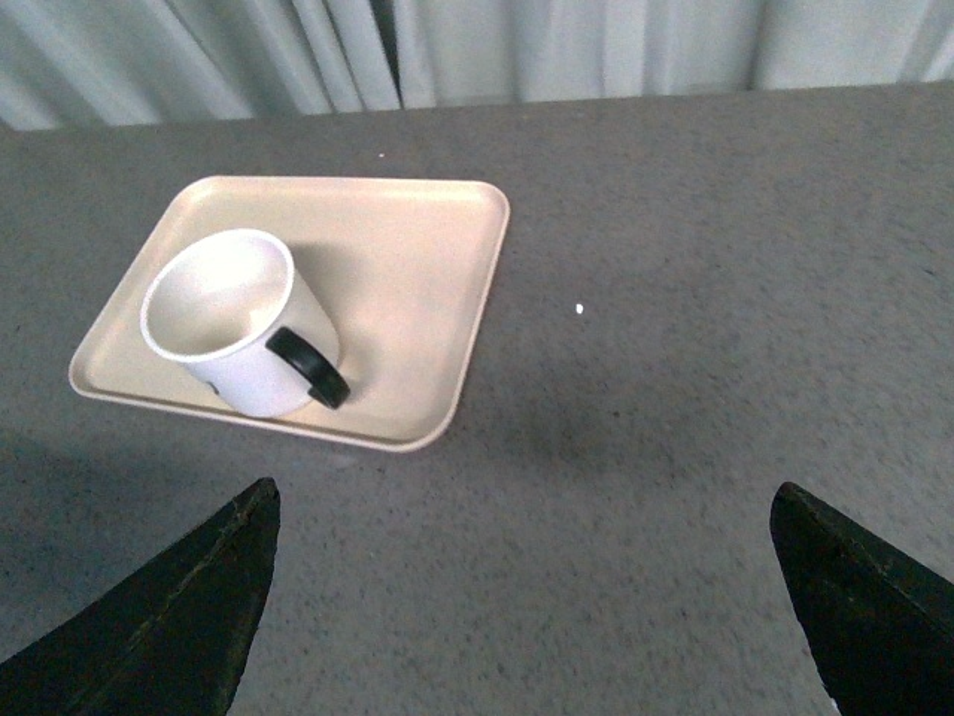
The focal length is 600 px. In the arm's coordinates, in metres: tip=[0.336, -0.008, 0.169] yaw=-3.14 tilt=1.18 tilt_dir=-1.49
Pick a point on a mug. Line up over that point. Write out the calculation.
Mug: pixel (230, 312)
Where the gripper would land: (579, 699)
Error right in the image ≈ -0.205 m
Error up in the image ≈ 0.219 m
Image right, in the arm's axes = (cos(yaw), sin(yaw)) = (cos(-3.14), sin(-3.14)) = (-1.000, -0.002)
Image up, in the arm's axes = (-sin(yaw), cos(yaw)) = (0.002, -1.000)
Move = error right × image right + error up × image up = -0.205 × (-1.000, -0.002) + 0.219 × (0.002, -1.000) = (0.205, -0.219) m
Target = tip + move = (0.336, -0.008) + (0.205, -0.219) = (0.541, -0.227) m
Distance to move = √(0.205² + (-0.219)²) = 0.300 m
Already lined up (within 0.02 m)? 0.300 ≥ 0.02, so no
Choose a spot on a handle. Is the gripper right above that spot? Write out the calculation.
Handle: pixel (330, 388)
Where the gripper would land: (579, 699)
Error right in the image ≈ -0.126 m
Error up in the image ≈ 0.154 m
Image right, in the arm's axes = (cos(yaw), sin(yaw)) = (cos(-3.14), sin(-3.14)) = (-1.000, -0.002)
Image up, in the arm's axes = (-sin(yaw), cos(yaw)) = (0.002, -1.000)
Move = error right × image right + error up × image up = -0.126 × (-1.000, -0.002) + 0.154 × (0.002, -1.000) = (0.126, -0.154) m
Target = tip + move = (0.336, -0.008) + (0.126, -0.154) = (0.462, -0.162) m
Distance to move = √(0.126² + (-0.154)²) = 0.199 m
Lined up (within 0.02 m)? 0.199 ≥ 0.02, so no
